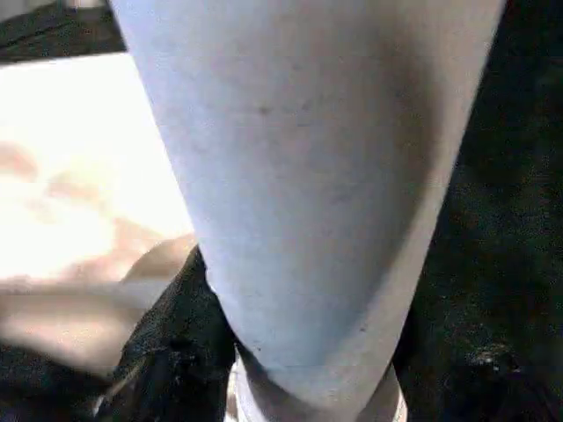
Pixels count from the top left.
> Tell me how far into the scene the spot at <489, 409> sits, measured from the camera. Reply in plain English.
From the look of it, the spot at <489, 409> is 5.9 cm from the camera.
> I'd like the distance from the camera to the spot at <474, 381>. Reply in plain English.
The spot at <474, 381> sits 6.2 cm from the camera.
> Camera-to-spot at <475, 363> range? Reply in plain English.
The distance between the lens and the spot at <475, 363> is 6.3 cm.
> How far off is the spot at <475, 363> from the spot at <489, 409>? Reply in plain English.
The distance of the spot at <489, 409> from the spot at <475, 363> is about 0.7 cm.
